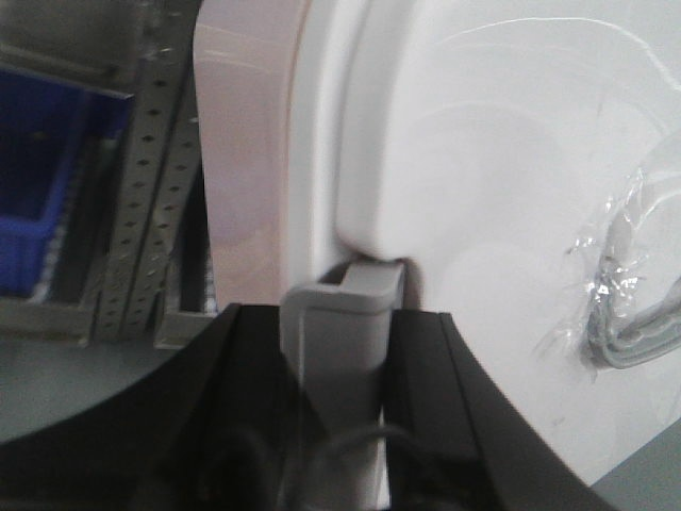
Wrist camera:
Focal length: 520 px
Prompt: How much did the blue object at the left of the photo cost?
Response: The photo doesn't show what the blue object cost, so I can't tell.

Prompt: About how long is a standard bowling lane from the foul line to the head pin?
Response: A standard bowling lane is about 60 feet (18.3 metres) from the foul line to the head pin.

Prompt: the point at <545, 21> or the spot at <342, 290> nearer to camera
Return JSON.
Response: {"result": "spot at <342, 290>"}

Prompt: What's the as-the-crow-flies distance from the spot at <342, 290> to the point at <452, 395> in mm? Return JSON.
Response: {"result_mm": 27}

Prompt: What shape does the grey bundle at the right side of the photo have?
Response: Curved, like a bent loop

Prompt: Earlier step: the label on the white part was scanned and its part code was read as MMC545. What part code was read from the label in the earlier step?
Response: MMC545

Prompt: I'm trying to figure out if the point at <222, 190> or the point at <336, 320> is closer to the camera. Which? Return JSON.
Response: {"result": "point at <336, 320>"}

Prompt: I need to know if the point at <304, 274> is closer than 200 millimetres to the camera. Return JSON.
Response: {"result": true}

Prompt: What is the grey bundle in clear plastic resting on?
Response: The large white surface

